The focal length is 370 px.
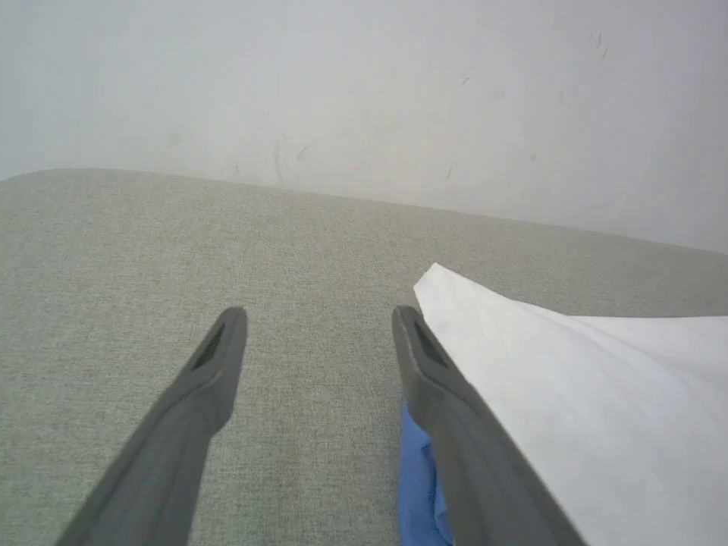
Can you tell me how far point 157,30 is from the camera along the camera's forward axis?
0.395 m

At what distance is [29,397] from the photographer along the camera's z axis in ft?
0.564

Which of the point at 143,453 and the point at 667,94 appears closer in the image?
the point at 143,453

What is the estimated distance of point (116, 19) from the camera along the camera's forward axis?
379 millimetres

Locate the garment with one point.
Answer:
(617, 410)

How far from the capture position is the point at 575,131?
0.574 meters

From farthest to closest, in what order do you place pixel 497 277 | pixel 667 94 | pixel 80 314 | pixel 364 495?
pixel 667 94
pixel 497 277
pixel 80 314
pixel 364 495

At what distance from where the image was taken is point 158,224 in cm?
30.0

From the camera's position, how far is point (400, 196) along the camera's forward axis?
0.598 meters

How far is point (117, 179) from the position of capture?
1.174 ft

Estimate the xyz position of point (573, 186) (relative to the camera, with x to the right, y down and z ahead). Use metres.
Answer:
(0.350, -0.145, 0.643)

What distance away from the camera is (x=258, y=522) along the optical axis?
15.7cm

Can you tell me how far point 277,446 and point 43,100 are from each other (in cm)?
52.5

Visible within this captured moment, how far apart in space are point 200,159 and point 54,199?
222 millimetres

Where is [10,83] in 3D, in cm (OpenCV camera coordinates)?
(-43.0, -23.1, 39.6)

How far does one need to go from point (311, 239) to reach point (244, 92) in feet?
0.874

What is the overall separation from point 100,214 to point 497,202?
1.861 feet
